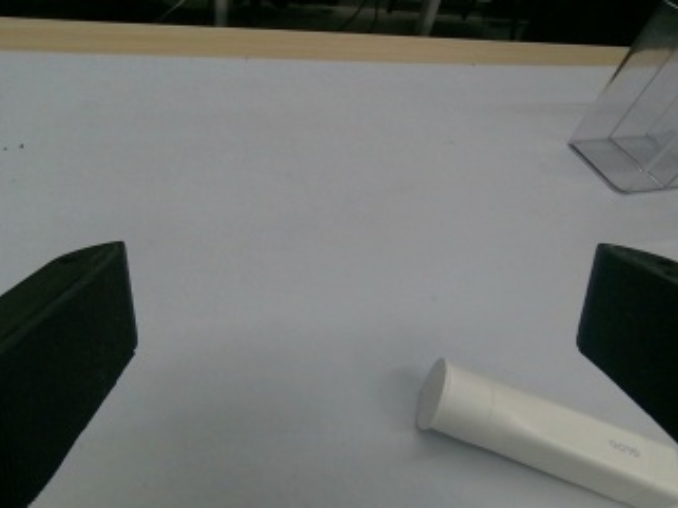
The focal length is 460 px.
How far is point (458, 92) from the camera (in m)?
0.36
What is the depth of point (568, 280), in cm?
24.3
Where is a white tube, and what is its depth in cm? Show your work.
Pixel: (583, 449)
Opposite edges: (543, 468), (566, 409)
Size in pixels = √((566 - 543)² + (468 - 409)²) = 63 px
Actual size ≈ 2.3 cm
Depth = focal length · actual size / size in pixels = 460 · 2.3 / 63 = 16.8 cm
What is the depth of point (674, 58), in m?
0.27
